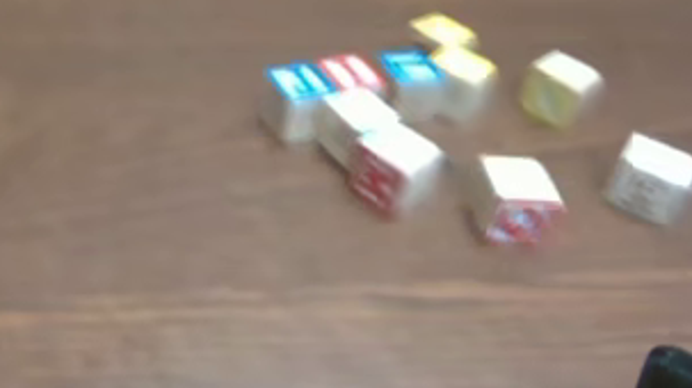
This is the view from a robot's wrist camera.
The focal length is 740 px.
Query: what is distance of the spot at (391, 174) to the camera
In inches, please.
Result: 14.5 in
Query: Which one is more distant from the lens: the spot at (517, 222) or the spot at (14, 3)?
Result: the spot at (14, 3)
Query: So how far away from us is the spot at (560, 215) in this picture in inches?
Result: 16.1 in
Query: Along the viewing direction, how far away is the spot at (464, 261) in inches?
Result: 14.5 in
